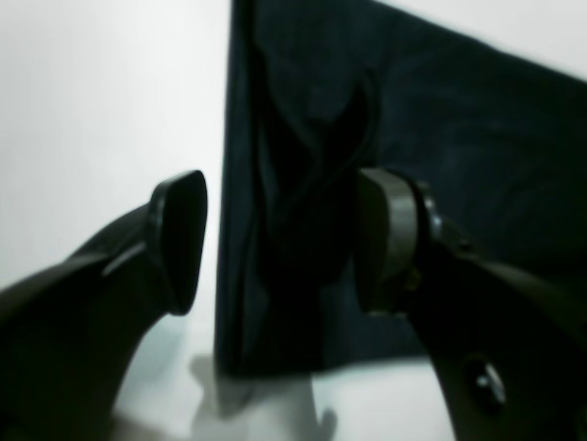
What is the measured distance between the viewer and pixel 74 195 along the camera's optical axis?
0.367ft

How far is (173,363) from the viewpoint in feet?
0.386

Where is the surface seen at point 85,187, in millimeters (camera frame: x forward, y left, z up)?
(113, 72, 11)

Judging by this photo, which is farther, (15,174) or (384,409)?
(384,409)

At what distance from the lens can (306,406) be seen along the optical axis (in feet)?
0.440

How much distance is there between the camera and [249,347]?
129mm

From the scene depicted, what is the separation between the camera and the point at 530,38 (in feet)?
0.783

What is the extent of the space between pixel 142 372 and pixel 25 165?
0.260 ft

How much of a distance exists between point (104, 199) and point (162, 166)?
23mm

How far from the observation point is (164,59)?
0.432ft

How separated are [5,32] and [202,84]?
6.6 centimetres

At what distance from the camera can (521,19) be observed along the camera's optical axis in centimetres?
23.6

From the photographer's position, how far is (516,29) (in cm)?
23.2

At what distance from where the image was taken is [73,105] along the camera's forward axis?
0.380 feet

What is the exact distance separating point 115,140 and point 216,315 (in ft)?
0.244

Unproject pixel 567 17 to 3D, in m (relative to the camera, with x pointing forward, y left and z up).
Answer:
(0.266, -0.219, 0.162)

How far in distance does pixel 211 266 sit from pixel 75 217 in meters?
0.049

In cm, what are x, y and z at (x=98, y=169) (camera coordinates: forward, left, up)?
(11.6, 6.9, 1.8)

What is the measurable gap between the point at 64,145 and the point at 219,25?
81 mm
